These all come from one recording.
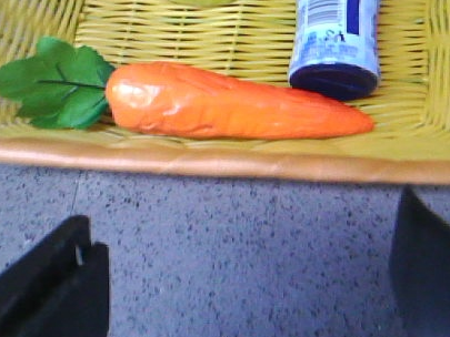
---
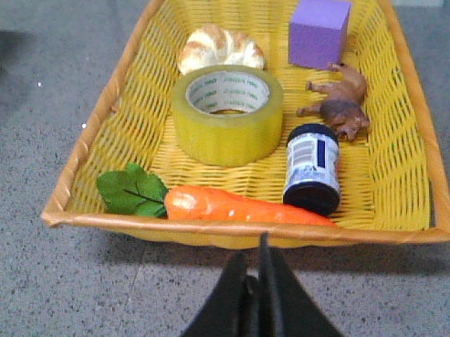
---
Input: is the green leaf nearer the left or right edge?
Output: left
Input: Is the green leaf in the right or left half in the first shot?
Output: left
